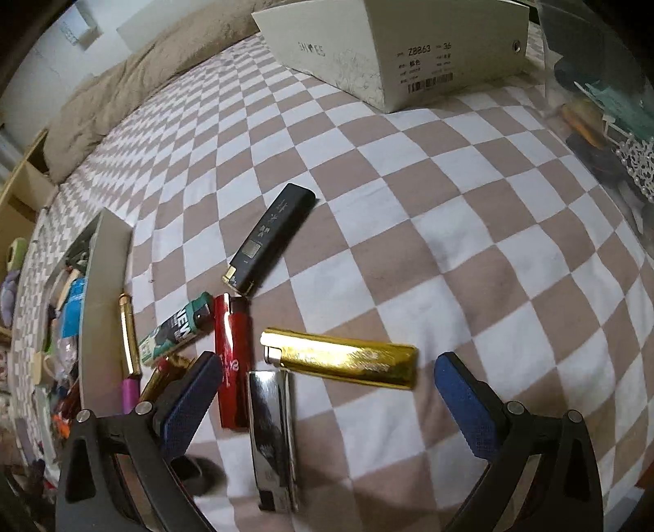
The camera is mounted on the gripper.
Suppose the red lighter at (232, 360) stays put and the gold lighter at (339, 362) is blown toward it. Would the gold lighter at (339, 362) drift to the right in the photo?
no
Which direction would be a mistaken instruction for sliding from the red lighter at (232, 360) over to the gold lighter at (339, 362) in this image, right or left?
left
